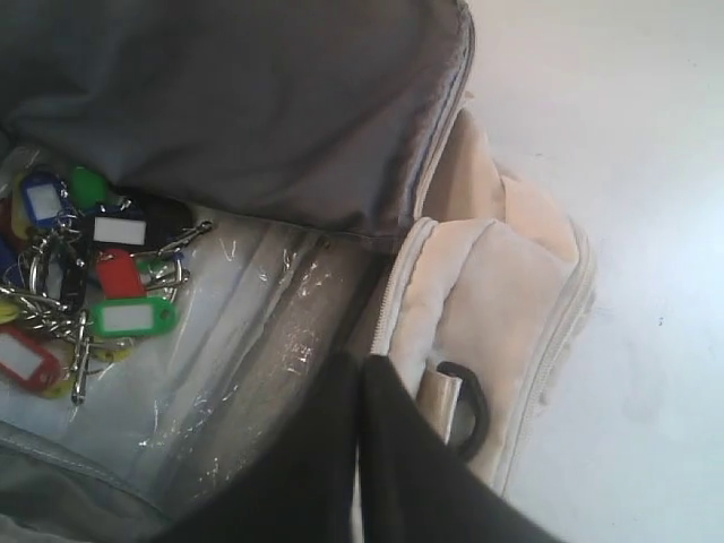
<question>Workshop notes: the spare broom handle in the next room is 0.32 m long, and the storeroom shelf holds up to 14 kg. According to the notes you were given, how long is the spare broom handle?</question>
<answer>The notes say the spare broom handle is 0.32 m long.</answer>
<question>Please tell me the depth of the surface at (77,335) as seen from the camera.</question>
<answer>30.8 centimeters</answer>
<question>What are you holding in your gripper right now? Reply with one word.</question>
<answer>Nothing</answer>
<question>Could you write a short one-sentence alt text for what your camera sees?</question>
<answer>An open zipped bag with colourful plastic key tags and metal clasps inside, lying on a pale surface.</answer>
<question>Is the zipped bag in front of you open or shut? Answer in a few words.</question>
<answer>It's unzipped and open.</answer>
